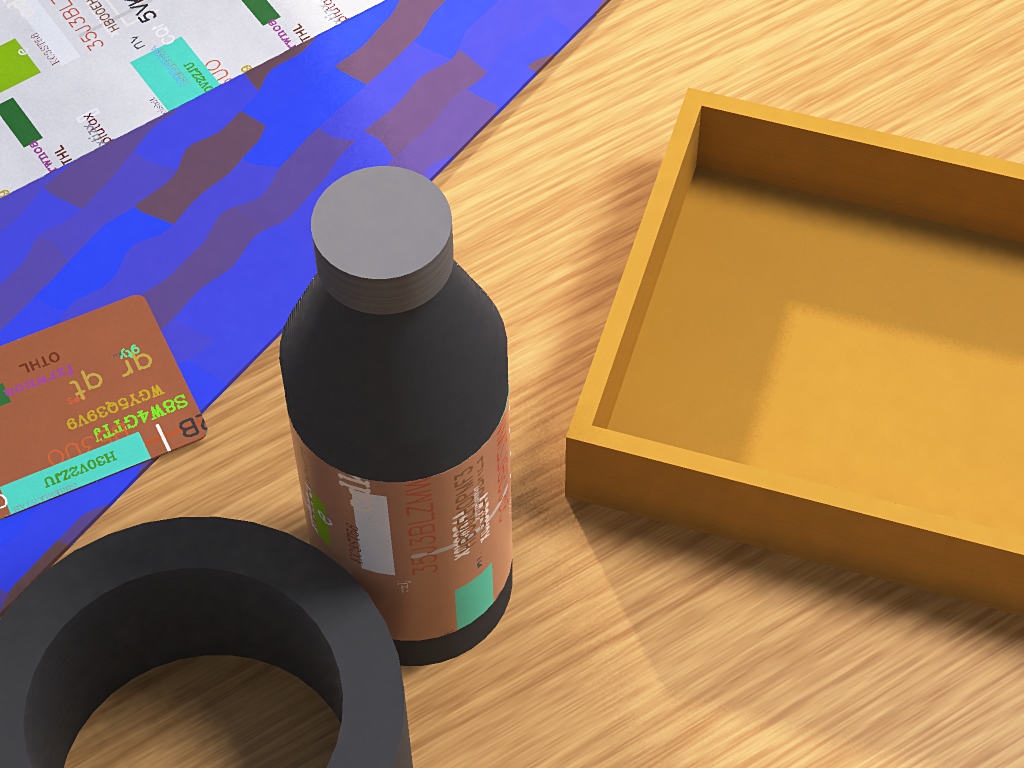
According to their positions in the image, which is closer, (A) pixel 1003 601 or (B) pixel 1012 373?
(A) pixel 1003 601

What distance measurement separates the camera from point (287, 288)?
686 millimetres

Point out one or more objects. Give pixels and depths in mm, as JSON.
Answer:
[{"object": "bottle", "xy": [403, 414], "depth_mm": 524}]

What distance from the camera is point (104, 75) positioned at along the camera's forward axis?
2.396 feet

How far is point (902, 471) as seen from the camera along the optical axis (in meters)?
0.65

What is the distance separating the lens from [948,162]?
2.204 ft

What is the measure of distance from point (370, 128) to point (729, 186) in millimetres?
110

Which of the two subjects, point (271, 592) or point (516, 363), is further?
point (516, 363)

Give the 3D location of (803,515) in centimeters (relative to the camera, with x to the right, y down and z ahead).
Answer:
(7.6, 3.4, 61.9)

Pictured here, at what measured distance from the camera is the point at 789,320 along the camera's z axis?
677 millimetres

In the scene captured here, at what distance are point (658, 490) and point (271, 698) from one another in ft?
0.38

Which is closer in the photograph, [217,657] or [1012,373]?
[217,657]

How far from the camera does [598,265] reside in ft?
2.27

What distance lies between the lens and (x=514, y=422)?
0.66 m

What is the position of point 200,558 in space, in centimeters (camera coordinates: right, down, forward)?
(-7.7, 4.3, 58.5)

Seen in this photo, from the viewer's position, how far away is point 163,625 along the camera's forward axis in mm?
606

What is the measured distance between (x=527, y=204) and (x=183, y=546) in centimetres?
17.3

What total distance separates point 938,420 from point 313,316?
213mm
